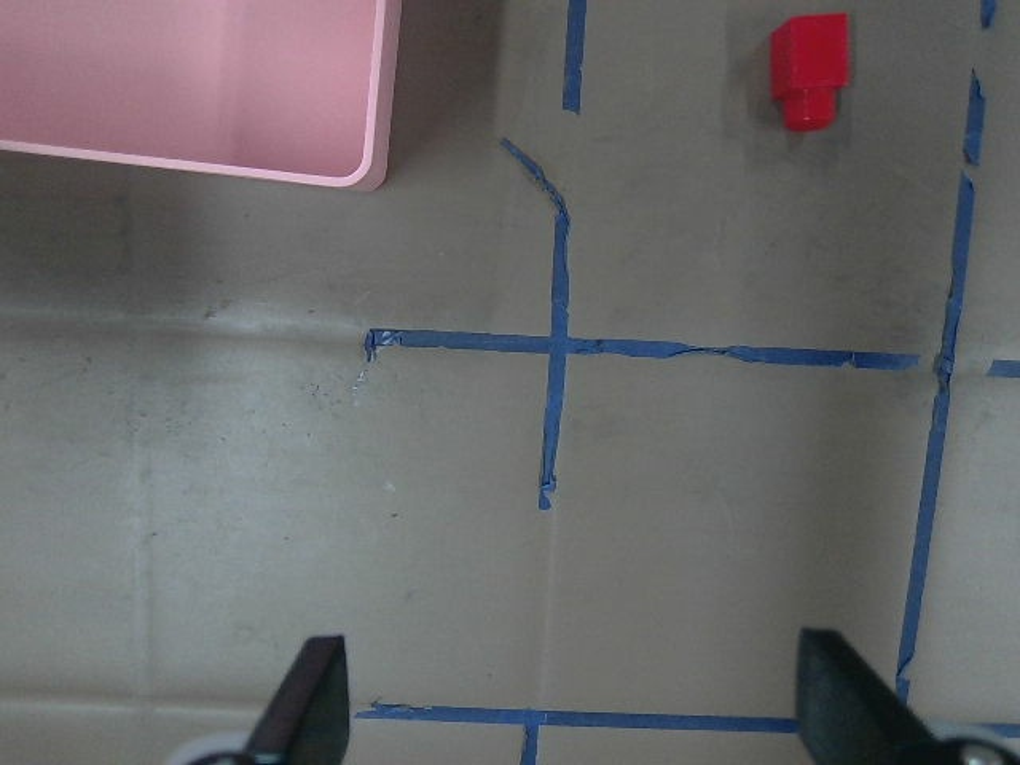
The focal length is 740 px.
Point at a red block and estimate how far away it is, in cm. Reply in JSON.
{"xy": [810, 64], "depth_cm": 39.5}
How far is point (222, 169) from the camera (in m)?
0.324
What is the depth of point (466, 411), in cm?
44.9
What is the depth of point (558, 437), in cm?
45.3
